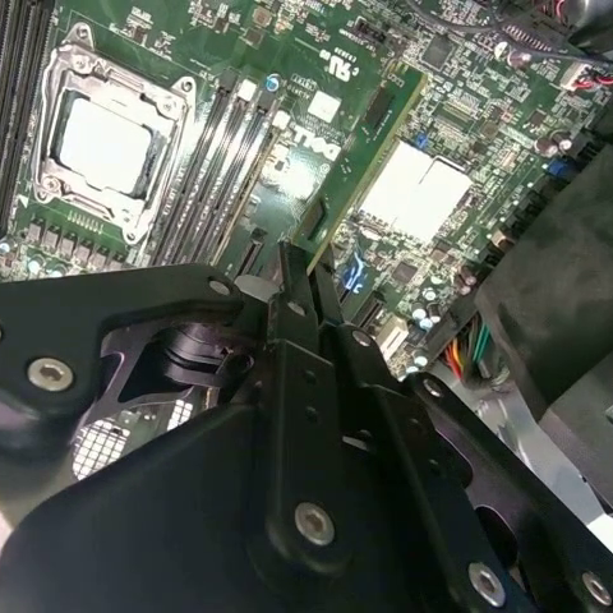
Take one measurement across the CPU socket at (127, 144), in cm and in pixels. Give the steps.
True span ≈ 7.7 cm
Edge pixels: (41, 102), (175, 167)
Span in pixels = √((175 - 41)² + (167 - 102)²) = 149 px
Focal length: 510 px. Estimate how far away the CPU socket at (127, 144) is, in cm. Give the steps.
Depth = focal length × true span / span in pixels = 510 × 7.7 / 149 = 26.4 cm
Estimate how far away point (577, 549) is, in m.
0.085
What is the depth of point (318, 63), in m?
0.245
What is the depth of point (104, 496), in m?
0.062
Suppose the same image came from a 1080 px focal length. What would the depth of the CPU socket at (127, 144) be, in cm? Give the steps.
Depth = focal length × true span / span in pixels = 1080 × 7.7 / 149 = 55.8 cm
